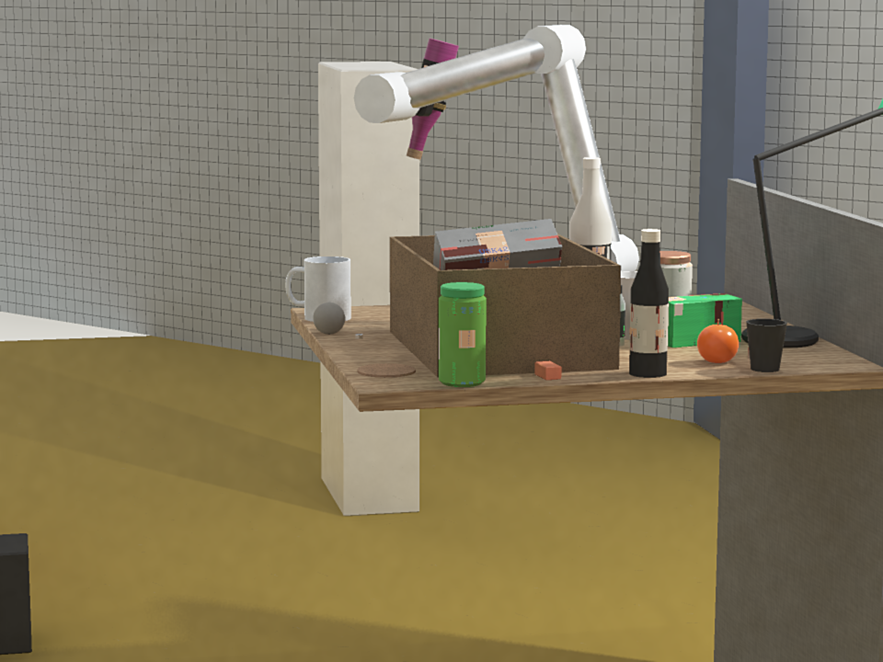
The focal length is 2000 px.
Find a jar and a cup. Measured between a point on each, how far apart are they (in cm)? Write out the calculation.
Jar: at (462, 335), depth ≈ 307.5 cm
Cup: at (765, 344), depth ≈ 319.8 cm
Gap in the image plane ≈ 48.6 cm
Depth gap = 319.8 - 307.5 = 12.3 cm
Distance = sqrt(gap in the image plane^2 + depth gap^2) = sqrt(48.6^2 + 12.3^2) = 50.1 cm
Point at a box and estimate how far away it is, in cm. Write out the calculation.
Position in the image: (498, 246)
Opposite edges: (434, 246), (559, 242)
Size in pixels = sqrt((559 - 434)^2 + (246 - 242)^2) = 125 px
Actual size ≈ 20.7 cm
Depth = focal length * actual size / size in pixels = 2000 * 20.7 / 125 = 331.2 cm
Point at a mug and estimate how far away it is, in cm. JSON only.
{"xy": [323, 284], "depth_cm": 362.9}
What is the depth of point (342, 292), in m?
3.643
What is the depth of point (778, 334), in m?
3.197
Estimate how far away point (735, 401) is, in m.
3.936
